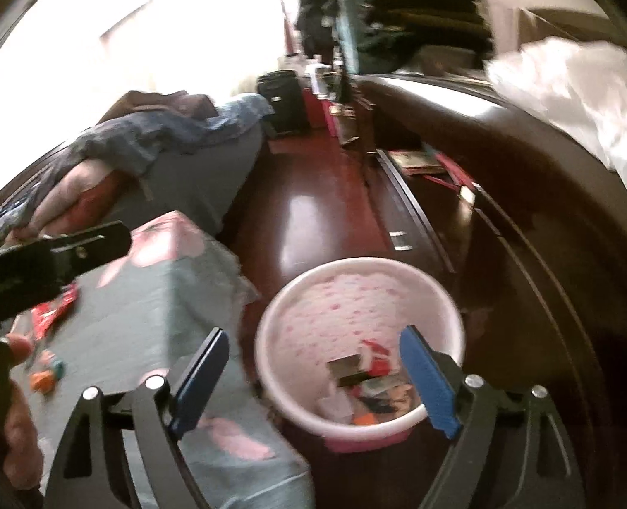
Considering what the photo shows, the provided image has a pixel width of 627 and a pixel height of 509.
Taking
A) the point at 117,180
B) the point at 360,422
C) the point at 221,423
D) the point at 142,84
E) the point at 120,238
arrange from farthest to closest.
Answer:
the point at 142,84, the point at 117,180, the point at 360,422, the point at 221,423, the point at 120,238

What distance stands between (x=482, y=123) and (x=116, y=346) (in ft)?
1.39

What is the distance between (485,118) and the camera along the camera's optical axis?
0.18 meters

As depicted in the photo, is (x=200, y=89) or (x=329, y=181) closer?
(x=329, y=181)

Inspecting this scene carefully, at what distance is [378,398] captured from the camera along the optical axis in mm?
380

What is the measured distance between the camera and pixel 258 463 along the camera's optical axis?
0.17 m

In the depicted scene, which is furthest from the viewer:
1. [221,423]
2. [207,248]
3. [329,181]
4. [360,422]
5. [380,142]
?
[329,181]

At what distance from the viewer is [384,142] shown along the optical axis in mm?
786

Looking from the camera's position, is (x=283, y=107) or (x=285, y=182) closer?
(x=285, y=182)

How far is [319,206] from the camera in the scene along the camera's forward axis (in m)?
1.37

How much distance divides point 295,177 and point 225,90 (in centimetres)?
180.5

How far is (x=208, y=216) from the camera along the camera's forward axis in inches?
37.04

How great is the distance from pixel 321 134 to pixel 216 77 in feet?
4.82

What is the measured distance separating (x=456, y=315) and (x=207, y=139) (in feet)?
3.38

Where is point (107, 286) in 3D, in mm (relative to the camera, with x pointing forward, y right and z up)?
(261, -283, -42)

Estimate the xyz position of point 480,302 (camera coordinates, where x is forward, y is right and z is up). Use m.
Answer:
(0.268, 0.212, -0.060)

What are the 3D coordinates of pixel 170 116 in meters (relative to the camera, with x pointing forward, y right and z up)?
(0.656, -0.477, 0.463)

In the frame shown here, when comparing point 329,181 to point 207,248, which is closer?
point 207,248

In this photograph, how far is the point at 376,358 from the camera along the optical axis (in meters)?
0.41

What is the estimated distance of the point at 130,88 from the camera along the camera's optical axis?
211.6cm

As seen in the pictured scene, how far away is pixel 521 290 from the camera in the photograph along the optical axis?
0.17 m

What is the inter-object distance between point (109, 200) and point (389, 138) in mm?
867

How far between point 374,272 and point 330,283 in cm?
6.2
